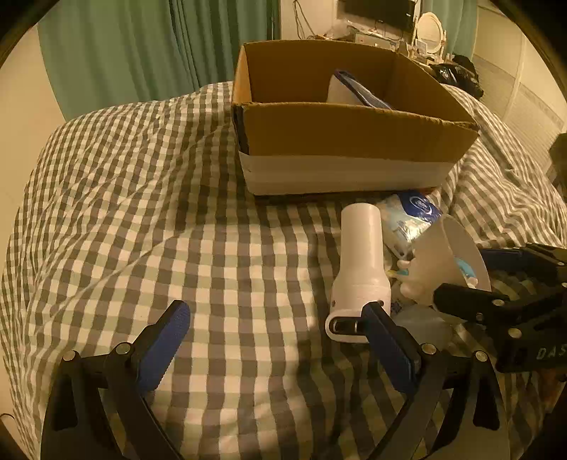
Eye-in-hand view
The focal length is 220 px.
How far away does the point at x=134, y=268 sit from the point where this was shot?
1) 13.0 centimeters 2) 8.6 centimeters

1) 13.0 centimeters

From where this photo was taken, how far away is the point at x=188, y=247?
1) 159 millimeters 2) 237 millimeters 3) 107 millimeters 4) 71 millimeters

1) 159 millimeters

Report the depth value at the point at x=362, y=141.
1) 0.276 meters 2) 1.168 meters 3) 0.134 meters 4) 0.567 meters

3) 0.134 meters

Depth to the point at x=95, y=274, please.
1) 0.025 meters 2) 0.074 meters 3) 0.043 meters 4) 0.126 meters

4) 0.126 meters

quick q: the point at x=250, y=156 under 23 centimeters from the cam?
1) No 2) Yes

2) Yes

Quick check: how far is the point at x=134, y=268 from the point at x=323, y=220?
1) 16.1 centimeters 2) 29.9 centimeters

1) 16.1 centimeters

